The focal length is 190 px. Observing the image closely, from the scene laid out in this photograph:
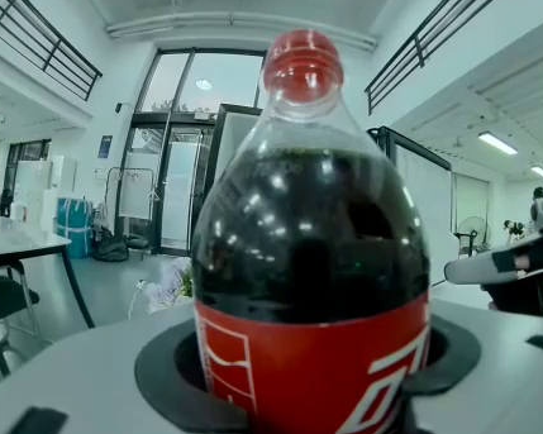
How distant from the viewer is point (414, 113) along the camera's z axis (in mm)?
2094

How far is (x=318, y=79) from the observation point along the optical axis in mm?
72

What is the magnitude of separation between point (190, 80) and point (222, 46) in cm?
109.2

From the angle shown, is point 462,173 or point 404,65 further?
point 462,173

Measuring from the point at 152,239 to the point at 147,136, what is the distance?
2002 mm

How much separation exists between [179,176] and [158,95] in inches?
74.59

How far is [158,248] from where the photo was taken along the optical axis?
3591mm

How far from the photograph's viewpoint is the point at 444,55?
4.068 feet

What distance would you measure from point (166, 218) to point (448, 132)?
546.5cm

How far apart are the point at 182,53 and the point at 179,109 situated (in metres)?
1.540

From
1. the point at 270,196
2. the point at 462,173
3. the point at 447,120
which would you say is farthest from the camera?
the point at 462,173

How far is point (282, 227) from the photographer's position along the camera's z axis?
0.053 m

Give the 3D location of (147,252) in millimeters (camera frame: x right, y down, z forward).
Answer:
(-2404, 688, 3513)

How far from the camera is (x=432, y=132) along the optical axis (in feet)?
8.095

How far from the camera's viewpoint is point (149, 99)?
3.471 metres

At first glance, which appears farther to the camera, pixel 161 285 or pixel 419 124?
pixel 419 124

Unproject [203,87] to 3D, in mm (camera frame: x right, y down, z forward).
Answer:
(-1534, -2635, 3523)

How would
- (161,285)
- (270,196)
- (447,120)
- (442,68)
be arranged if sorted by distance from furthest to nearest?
1. (447,120)
2. (442,68)
3. (161,285)
4. (270,196)

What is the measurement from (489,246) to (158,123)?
26.393ft

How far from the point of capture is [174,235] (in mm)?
3612

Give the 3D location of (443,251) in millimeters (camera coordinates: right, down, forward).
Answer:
(569, 128, 476)

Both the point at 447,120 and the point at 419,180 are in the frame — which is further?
the point at 447,120

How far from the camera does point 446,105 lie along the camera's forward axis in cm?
167.2
